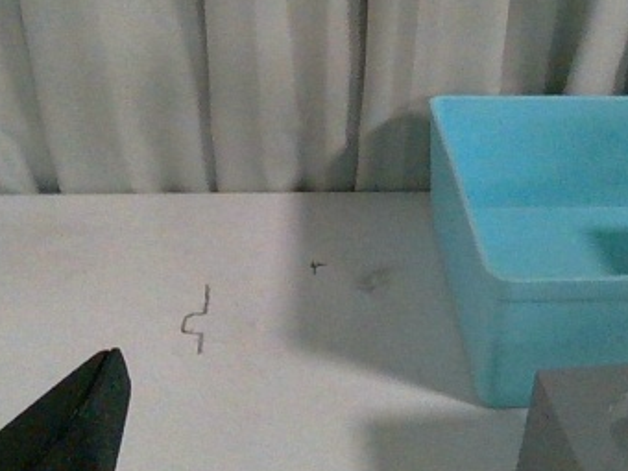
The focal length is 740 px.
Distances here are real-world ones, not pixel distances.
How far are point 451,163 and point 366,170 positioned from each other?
0.163 metres

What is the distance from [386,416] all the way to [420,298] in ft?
0.370

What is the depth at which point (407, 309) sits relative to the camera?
512mm

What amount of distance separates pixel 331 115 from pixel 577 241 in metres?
0.220

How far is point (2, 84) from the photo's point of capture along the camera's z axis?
0.579 metres

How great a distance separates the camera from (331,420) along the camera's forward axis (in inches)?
16.93

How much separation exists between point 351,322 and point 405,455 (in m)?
0.113

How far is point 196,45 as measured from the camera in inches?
22.10

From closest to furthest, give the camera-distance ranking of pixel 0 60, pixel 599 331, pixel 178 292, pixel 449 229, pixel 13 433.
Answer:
pixel 13 433 → pixel 599 331 → pixel 449 229 → pixel 178 292 → pixel 0 60

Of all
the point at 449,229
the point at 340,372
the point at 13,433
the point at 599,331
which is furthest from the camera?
the point at 449,229

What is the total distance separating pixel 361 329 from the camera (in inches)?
19.47

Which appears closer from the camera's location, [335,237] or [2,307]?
[2,307]

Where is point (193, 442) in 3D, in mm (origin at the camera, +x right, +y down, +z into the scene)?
(-67, 115, 420)

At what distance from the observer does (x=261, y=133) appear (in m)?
0.604

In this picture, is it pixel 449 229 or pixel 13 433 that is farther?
pixel 449 229

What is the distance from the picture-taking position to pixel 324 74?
573mm

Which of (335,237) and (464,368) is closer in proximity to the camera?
(464,368)

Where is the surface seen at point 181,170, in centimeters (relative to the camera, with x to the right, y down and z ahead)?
(-11.2, -5.6, 63.5)

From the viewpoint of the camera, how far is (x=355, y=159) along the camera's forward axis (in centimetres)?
62.5

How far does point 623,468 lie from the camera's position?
29.6cm

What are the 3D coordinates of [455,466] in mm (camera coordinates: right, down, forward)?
(77, 125, 401)

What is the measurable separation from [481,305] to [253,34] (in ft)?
0.893

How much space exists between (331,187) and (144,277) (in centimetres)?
18.6
